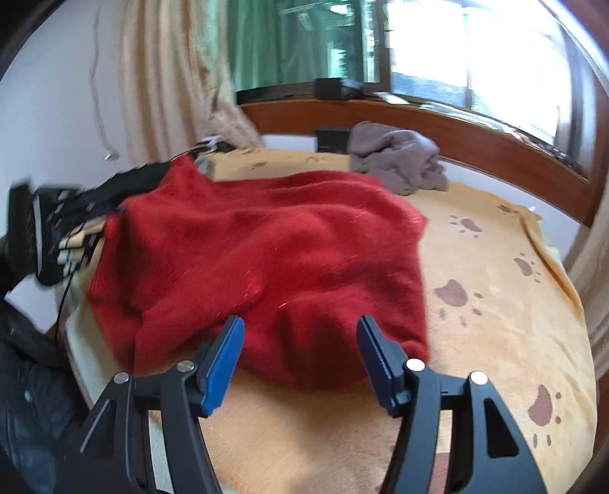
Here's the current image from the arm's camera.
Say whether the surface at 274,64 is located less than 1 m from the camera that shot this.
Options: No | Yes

No

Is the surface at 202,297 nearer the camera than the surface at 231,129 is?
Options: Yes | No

Yes

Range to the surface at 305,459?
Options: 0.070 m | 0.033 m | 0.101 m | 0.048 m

0.101 m

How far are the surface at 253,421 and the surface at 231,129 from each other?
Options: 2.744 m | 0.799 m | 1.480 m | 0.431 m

0.799 m

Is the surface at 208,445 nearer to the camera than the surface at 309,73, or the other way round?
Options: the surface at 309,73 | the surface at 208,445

the surface at 208,445

